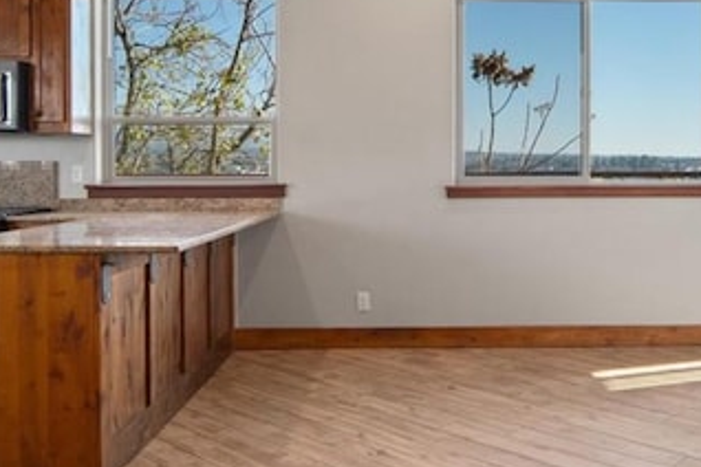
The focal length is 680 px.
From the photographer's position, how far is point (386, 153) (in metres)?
4.39

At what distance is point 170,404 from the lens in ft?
11.0

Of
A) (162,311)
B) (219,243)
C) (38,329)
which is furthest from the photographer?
(219,243)

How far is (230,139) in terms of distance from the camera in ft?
15.1

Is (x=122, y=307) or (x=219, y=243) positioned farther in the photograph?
(x=219, y=243)

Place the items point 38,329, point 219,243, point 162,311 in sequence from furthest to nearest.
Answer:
point 219,243 > point 162,311 > point 38,329

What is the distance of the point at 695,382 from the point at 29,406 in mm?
3167

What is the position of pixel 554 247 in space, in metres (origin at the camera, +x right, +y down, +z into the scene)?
(1.35, 0.09, 4.35)

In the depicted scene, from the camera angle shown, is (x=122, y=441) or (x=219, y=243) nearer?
(x=122, y=441)

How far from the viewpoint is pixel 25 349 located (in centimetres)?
262

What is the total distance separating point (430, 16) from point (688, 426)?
9.23ft

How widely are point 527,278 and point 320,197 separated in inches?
57.3

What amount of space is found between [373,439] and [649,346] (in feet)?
7.39

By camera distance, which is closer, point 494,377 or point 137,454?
point 137,454

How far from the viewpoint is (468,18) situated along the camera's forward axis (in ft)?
14.4

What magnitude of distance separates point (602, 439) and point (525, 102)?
2.37 metres

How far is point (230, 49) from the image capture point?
4564mm

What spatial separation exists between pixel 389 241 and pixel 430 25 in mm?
1426

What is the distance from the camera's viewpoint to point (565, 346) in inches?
171

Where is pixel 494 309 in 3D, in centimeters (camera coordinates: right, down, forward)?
(96, 49, 440)

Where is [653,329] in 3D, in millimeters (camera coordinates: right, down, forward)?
(2006, 631, 4321)

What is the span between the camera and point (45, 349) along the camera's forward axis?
8.57 ft

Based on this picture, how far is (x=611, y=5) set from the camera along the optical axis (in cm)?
434
